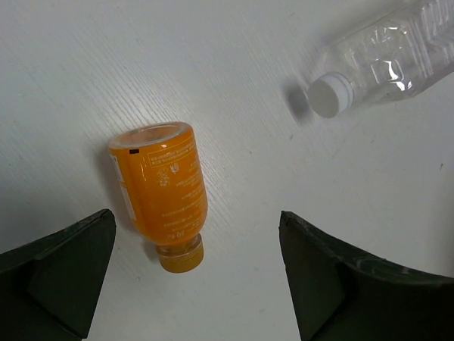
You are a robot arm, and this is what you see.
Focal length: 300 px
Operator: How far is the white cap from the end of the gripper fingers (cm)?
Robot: 19.4 centimeters
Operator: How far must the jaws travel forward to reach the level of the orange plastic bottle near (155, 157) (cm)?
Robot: 5.4 centimeters
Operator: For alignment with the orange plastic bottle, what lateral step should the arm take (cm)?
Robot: 2.8 centimeters to the left
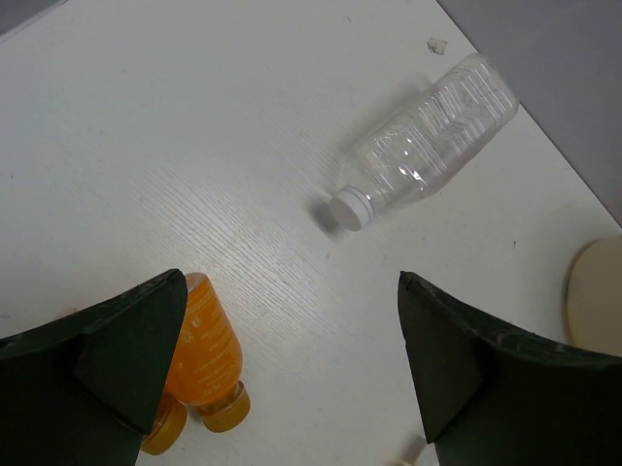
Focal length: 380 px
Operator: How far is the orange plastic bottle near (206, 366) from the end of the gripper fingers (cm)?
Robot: 15.1 centimeters
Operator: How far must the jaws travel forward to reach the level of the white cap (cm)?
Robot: 15.0 centimeters
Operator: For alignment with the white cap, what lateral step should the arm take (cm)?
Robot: 4.6 centimeters to the right
